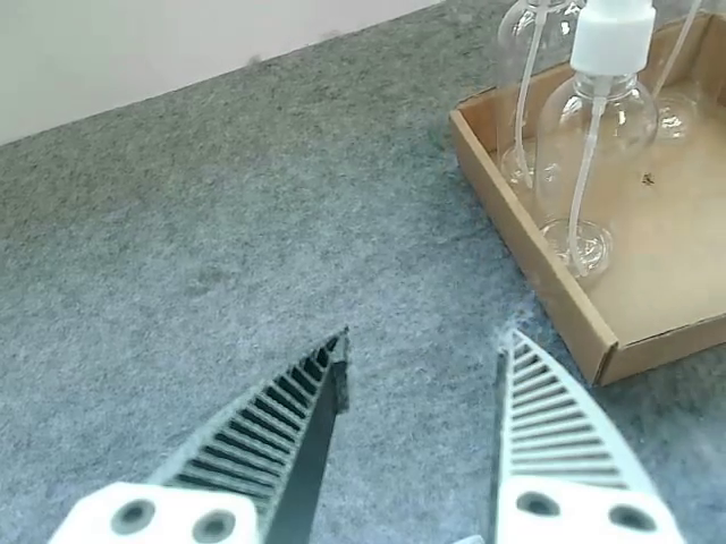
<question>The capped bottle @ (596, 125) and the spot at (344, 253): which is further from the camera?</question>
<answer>The spot at (344, 253).</answer>
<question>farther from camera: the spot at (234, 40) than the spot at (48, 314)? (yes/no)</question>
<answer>Yes.</answer>
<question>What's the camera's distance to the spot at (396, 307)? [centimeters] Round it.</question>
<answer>26 centimetres.</answer>
